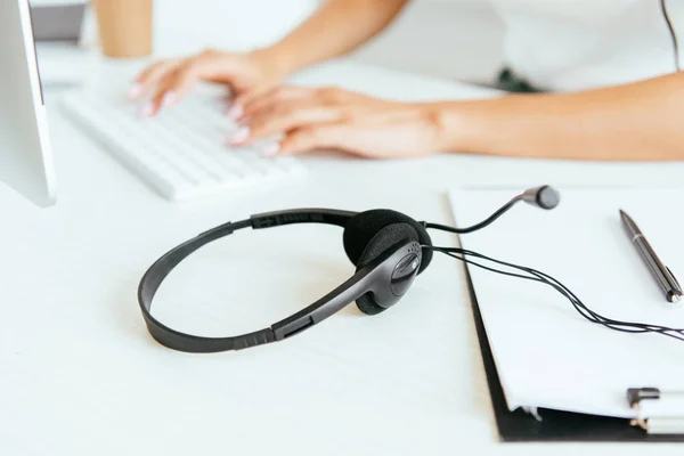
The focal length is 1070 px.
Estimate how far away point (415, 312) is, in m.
0.649
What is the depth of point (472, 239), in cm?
71.8
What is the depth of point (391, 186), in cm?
81.1
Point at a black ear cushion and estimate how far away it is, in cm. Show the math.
Pixel: (376, 251)
Opposite edges: (360, 310), (397, 224)
Apparent span = √((397 - 360)² + (310 - 224)²) = 94 px
Physical span ≈ 5.6 cm
Distance = focal length × physical span / apparent span = 1070 × 5.6 / 94 = 63.7 cm
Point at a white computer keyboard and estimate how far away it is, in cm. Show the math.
Pixel: (176, 145)
Opposite edges: (62, 106), (301, 172)
Apparent span = √((301 - 62)² + (172 - 106)²) = 248 px
Physical span ≈ 19.6 cm
Distance = focal length × physical span / apparent span = 1070 × 19.6 / 248 = 84.6 cm
